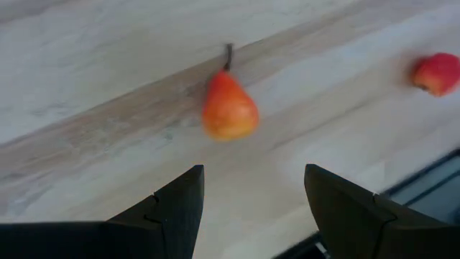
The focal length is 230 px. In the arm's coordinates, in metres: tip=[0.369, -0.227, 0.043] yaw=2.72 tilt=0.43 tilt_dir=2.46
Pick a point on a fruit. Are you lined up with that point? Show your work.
Fruit: pixel (436, 75)
Spot straight below the gripper: (221, 136)
Offset right in the picture ≈ 0.157 m
Offset up in the picture ≈ 0.027 m
Picture right, in the arm's axes = (cos(yaw), sin(yaw)) = (cos(2.72), sin(2.72)) = (-0.912, 0.409)
Picture up, in the arm's axes = (-sin(yaw), cos(yaw)) = (-0.409, -0.912)
Move = offset right * picture right + offset up * picture up = 0.157 * (-0.912, 0.409) + 0.027 * (-0.409, -0.912) = (-0.154, 0.040) m
Goal = tip + move = (0.369, -0.227) + (-0.154, 0.040) = (0.215, -0.187) m
Length of the move = sqrt((-0.154)^2 + 0.040^2) = 0.159 m
Lined up (within 0.02 m)? 0.159 >= 0.02, so no
